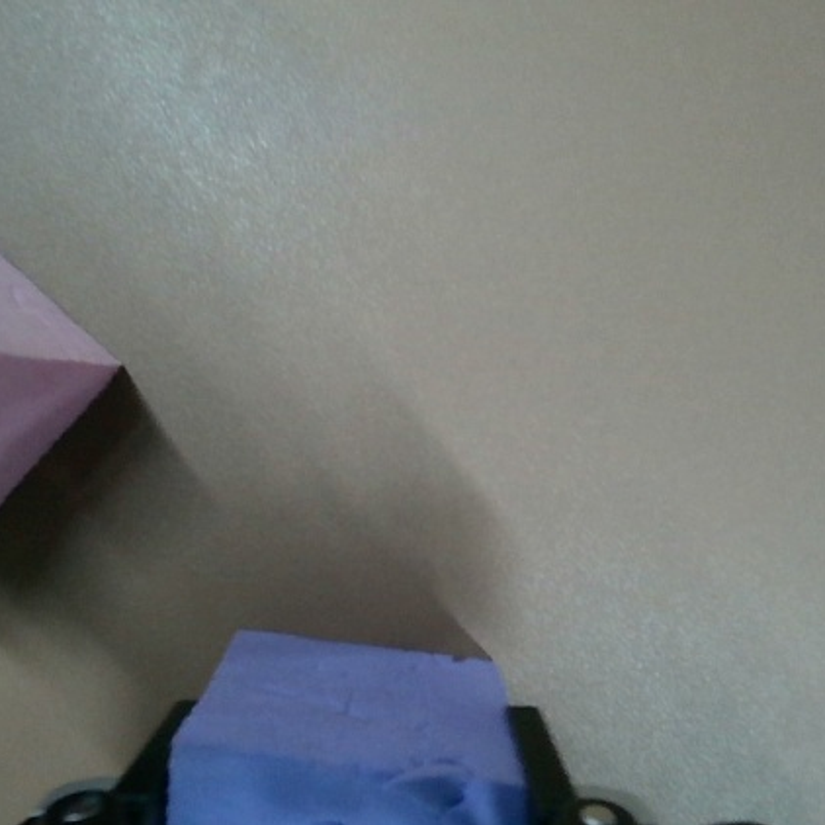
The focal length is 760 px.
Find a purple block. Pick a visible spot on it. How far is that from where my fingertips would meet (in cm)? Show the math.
Where the fingertips would meet: at (357, 764), depth ≈ 16.4 cm
Purple block: at (348, 786), depth ≈ 12.3 cm
Ahead = object depth - fingertip depth = 12.3 - 16.4 = -4.1 cm
Right of the fingertips ≈ 0.1 cm
Down from the fingertips ≈ -1.2 cm
Distance = √(ahead² + right² + down²) = √((-4.1)² + 0.1² + (-1.2)²) = 4.3 cm
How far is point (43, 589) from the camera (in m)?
0.176
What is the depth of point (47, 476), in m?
0.173
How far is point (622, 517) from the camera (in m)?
0.179
